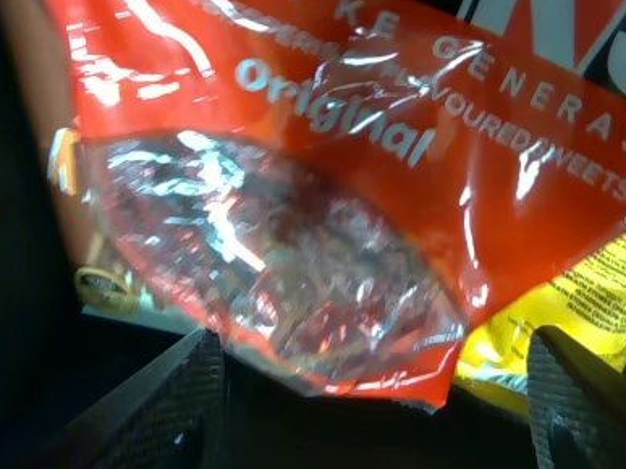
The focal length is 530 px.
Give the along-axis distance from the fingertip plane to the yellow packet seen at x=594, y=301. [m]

0.033m

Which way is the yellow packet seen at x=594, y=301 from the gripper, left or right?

right

